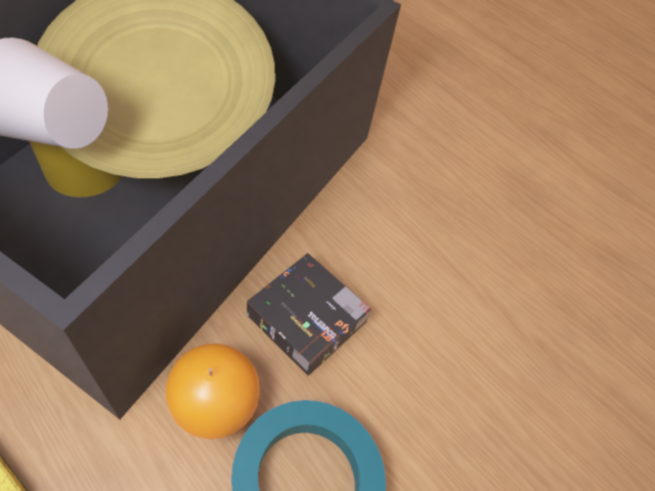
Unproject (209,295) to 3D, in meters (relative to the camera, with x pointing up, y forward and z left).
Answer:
(-0.042, 0.471, 0.101)

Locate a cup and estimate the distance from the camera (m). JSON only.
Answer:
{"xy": [34, 95], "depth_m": 0.385}

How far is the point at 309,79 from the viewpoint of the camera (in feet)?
1.45

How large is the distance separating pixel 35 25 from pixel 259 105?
0.760 ft

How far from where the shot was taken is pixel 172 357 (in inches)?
18.57

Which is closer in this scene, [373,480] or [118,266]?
[118,266]

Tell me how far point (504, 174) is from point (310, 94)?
0.30 m

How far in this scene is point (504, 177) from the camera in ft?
2.11

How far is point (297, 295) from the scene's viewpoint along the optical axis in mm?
495

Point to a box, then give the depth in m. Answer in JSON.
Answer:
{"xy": [307, 313], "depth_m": 0.486}

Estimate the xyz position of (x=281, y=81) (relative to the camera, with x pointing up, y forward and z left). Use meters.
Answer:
(0.189, 0.644, 0.053)

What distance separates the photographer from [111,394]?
40.1 centimetres

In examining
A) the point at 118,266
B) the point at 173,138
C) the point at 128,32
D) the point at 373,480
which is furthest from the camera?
the point at 128,32

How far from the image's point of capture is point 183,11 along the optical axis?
1.793 feet

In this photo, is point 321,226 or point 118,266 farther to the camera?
point 321,226

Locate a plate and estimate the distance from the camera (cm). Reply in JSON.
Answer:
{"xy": [166, 79], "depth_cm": 52.5}

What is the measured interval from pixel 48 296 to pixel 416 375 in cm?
31.2

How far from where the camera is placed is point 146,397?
1.494 ft

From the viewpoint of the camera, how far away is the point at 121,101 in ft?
1.67

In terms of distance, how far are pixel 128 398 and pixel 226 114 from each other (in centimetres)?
26.4
